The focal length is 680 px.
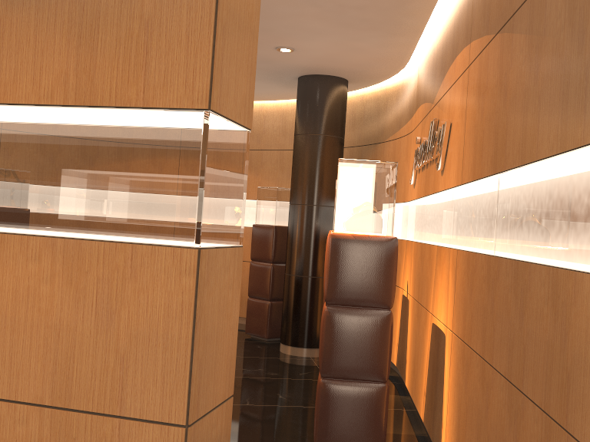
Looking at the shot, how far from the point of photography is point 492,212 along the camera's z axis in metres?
3.39

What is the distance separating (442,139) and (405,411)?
2.41 metres

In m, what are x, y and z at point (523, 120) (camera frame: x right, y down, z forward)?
(0.98, -0.43, 2.92)

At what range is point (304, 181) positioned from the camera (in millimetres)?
7994

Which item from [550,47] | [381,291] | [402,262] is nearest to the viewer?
[550,47]

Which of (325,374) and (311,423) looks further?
(311,423)

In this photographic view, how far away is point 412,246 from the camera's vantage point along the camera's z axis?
21.4 feet

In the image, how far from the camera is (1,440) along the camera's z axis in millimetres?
2113

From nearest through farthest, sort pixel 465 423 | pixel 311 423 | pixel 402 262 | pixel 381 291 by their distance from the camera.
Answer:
pixel 465 423, pixel 381 291, pixel 311 423, pixel 402 262

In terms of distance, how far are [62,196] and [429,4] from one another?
3959 mm

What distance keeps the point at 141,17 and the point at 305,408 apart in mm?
4331

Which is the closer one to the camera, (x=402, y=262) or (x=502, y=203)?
(x=502, y=203)

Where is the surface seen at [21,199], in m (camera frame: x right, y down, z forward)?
(-0.85, -0.07, 2.12)

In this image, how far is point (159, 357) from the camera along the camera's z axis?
1.99m

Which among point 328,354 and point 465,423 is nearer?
point 465,423

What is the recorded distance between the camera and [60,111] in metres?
2.10

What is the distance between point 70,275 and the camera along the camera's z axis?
207cm

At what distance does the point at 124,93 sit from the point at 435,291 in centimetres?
346

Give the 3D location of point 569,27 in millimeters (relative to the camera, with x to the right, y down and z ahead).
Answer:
(972, -687, 2397)

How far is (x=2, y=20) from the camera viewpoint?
7.04 feet

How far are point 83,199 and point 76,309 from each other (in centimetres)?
33

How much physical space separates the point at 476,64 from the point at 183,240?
2.64 m

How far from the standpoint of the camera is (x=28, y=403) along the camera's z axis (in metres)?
2.10
